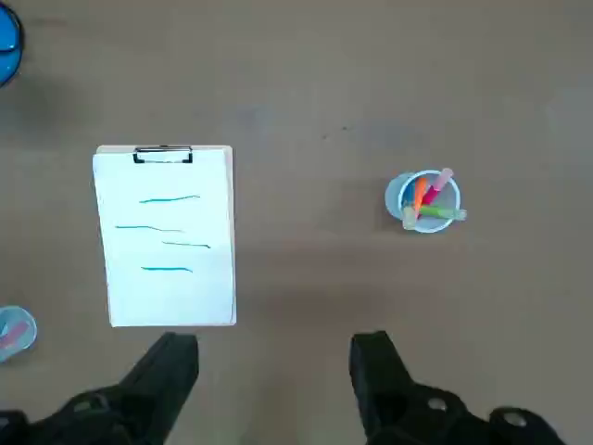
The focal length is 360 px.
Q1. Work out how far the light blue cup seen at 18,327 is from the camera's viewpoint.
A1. ~59.8 cm

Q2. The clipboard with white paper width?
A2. ~22.2 cm

